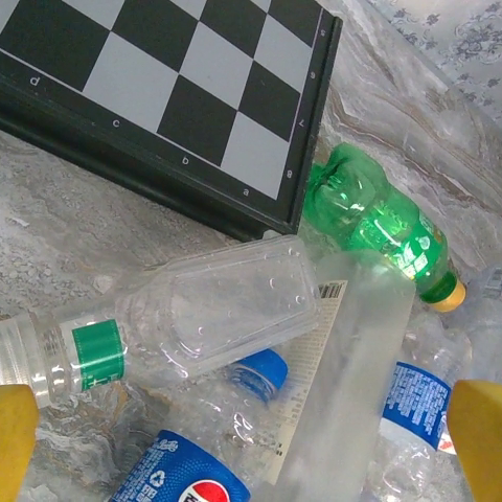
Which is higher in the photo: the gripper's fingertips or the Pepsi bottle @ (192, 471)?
the gripper's fingertips
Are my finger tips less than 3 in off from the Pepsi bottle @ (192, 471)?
no
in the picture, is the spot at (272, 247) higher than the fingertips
yes
